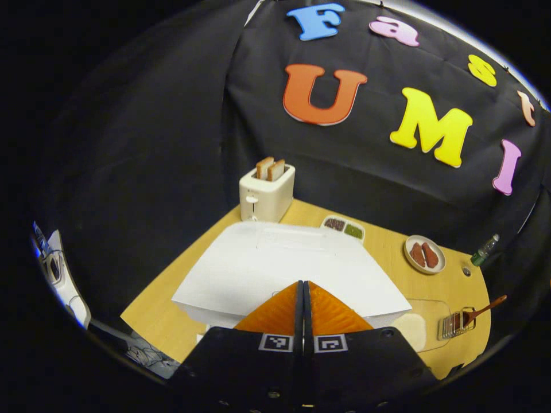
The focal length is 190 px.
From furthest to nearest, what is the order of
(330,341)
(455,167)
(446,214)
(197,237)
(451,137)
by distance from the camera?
(197,237)
(446,214)
(455,167)
(451,137)
(330,341)

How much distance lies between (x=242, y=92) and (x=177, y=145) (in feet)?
1.140

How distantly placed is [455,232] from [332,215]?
0.639 meters

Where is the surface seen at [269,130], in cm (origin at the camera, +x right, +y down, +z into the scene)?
(-3.5, -34.0, 67.1)

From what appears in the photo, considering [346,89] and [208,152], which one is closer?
[346,89]

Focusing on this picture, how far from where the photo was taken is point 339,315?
9.0cm

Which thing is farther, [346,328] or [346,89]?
[346,89]

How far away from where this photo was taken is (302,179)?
731 mm

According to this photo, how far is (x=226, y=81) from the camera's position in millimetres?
577

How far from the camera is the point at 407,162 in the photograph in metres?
0.533

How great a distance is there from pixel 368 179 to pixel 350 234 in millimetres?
265

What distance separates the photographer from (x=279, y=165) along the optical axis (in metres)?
0.551

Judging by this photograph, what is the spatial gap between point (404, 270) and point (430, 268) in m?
0.109

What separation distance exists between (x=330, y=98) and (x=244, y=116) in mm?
345

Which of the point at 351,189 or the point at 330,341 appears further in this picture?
the point at 351,189

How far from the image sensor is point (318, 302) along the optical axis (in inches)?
4.38

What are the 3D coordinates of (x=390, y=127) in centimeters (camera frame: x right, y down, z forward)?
(39.2, -33.1, 50.2)

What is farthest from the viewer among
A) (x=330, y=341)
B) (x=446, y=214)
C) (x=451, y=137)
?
(x=446, y=214)

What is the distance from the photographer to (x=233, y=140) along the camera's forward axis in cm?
74.4

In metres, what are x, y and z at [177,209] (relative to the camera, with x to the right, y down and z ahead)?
(-0.437, 0.014, 0.725)

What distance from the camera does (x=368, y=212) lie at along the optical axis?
694mm

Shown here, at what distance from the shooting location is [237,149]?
0.767m

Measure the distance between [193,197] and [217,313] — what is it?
28.10 inches
